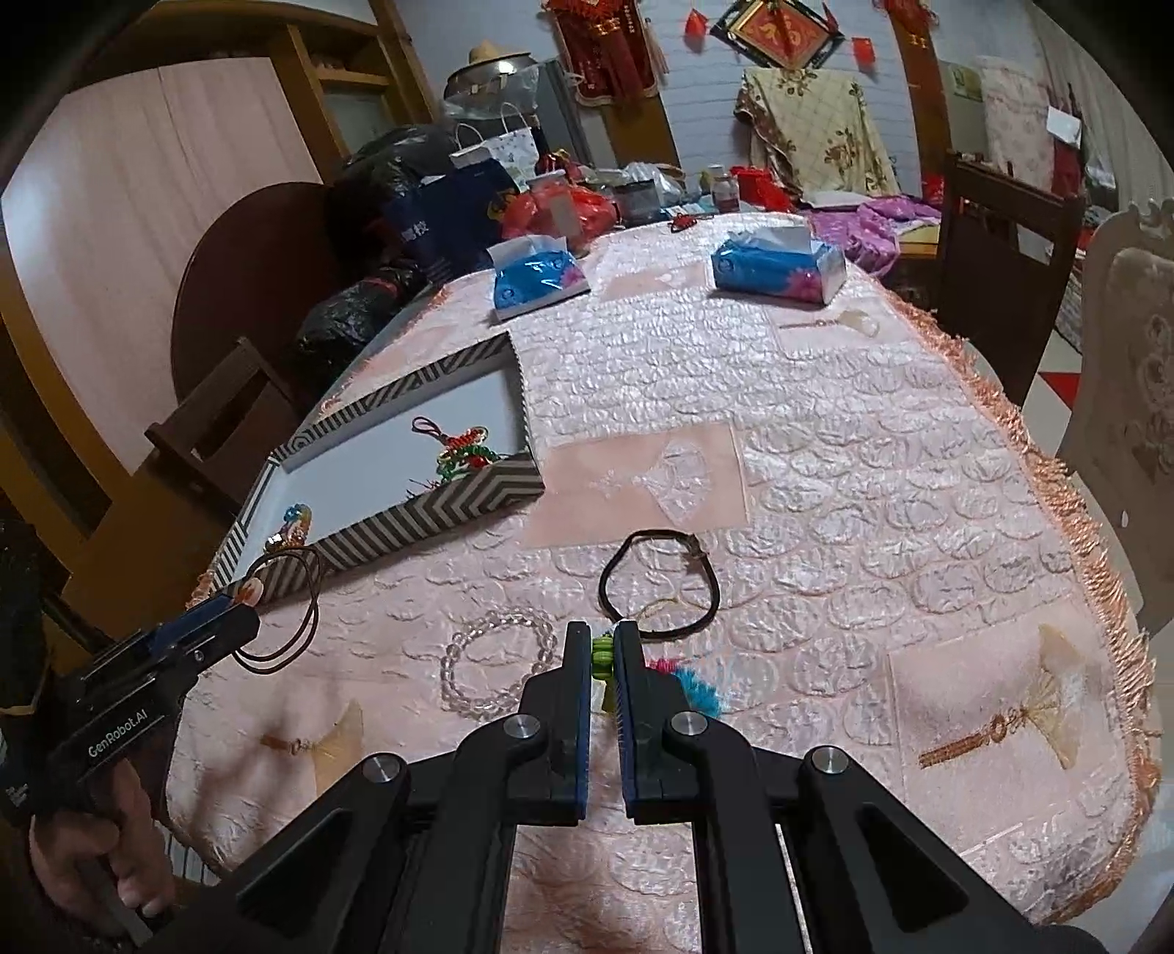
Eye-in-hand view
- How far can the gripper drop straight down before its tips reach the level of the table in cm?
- About 7.9cm
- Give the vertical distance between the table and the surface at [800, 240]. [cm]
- About 6.4cm
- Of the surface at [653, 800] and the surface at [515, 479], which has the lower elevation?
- The surface at [515, 479]
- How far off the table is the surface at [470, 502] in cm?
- About 1.6cm
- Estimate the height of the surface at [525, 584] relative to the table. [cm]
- About 0.0cm
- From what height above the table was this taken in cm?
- About 19.5cm
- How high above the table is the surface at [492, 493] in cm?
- About 1.6cm
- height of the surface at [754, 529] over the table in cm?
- About 0.0cm
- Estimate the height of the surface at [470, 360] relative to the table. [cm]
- About 2.4cm
